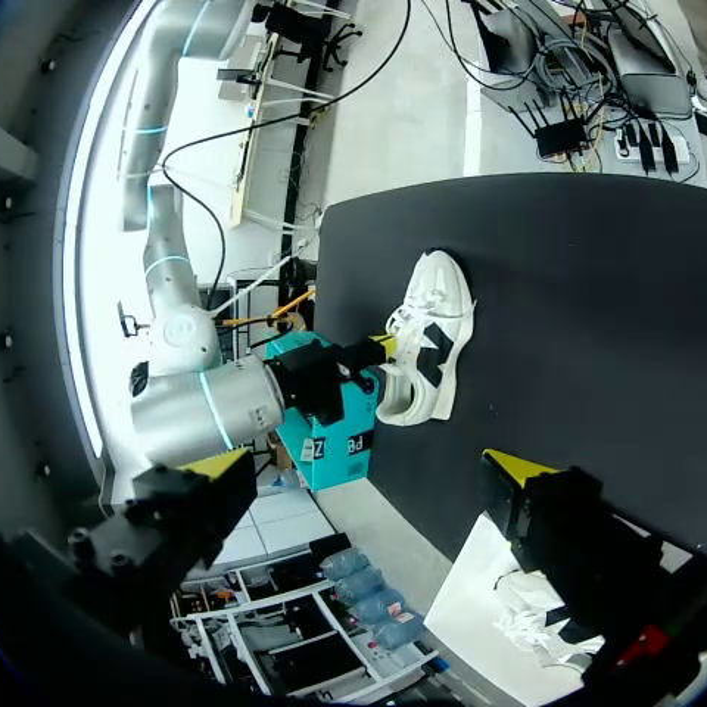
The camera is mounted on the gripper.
Operator: Checking: how far is the white sneaker located at (x=433, y=323) from my camera right now? Reply in plain English.
Robot: In this image, the depth of the white sneaker located at (x=433, y=323) is roughly 461 millimeters.
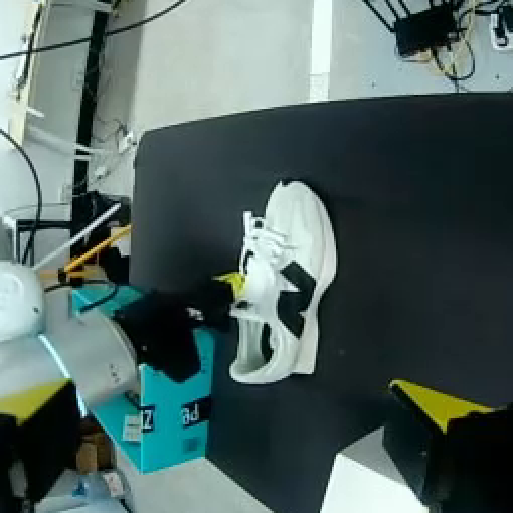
Operator: Checking: how far is the shoe located at (x=290, y=254) from my camera right now? Reply in plain English.
Robot: In this image, the depth of the shoe located at (x=290, y=254) is roughly 558 millimeters.
